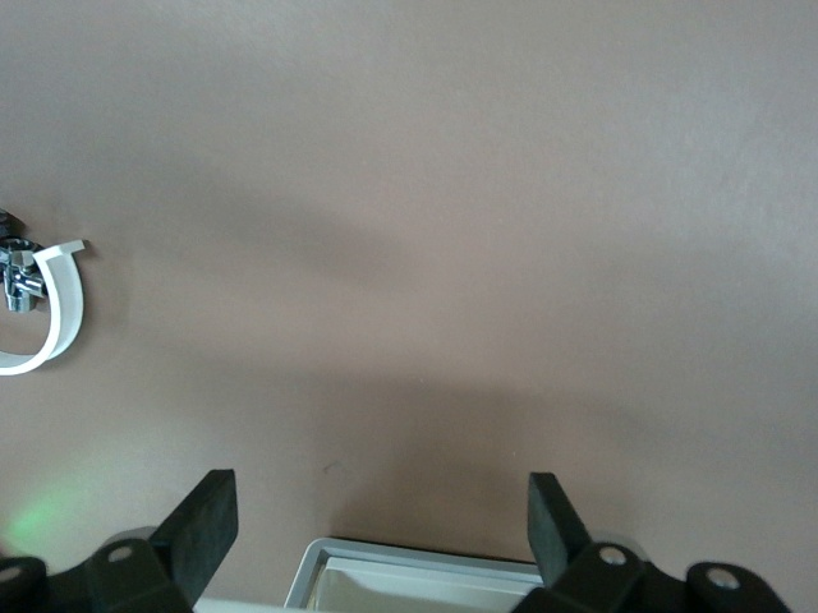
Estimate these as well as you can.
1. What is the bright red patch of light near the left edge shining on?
The patch of light is green, not red, and it falls on the plain beige-grey surface.
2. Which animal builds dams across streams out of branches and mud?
Beavers build dams out of branches and mud.
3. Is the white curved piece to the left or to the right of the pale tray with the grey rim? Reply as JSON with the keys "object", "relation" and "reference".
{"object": "white curved piece", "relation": "left of", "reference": "pale tray with the grey rim"}
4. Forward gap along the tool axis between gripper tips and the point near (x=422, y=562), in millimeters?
259 mm
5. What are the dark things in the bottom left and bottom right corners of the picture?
They look like the two black fingers of the gripper.
